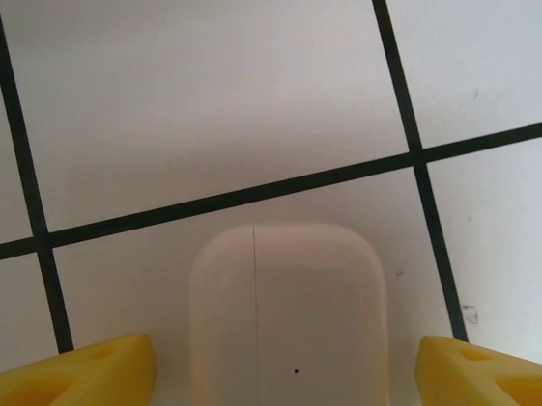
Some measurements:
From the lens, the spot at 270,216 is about 9.9 cm away.
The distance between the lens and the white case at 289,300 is 7.5 cm.
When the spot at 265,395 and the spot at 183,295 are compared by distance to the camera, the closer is the spot at 265,395.
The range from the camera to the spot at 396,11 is 10.4 cm.
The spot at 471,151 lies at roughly 10.2 cm from the camera.
